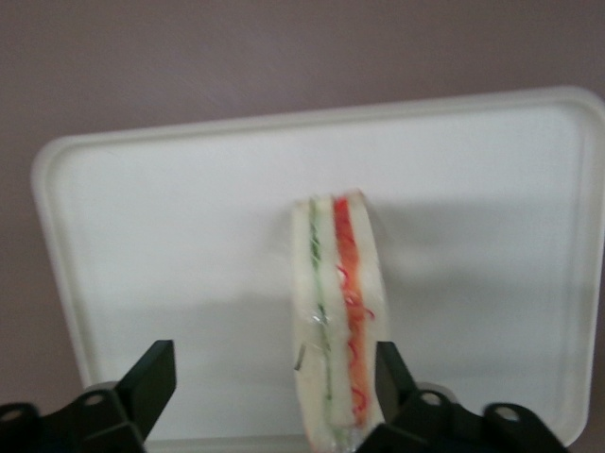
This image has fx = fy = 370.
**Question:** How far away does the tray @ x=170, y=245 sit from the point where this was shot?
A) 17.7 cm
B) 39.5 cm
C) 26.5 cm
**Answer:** C

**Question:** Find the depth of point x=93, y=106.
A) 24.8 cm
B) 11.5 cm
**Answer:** A

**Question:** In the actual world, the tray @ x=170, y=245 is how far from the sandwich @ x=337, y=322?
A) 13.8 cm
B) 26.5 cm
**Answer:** A

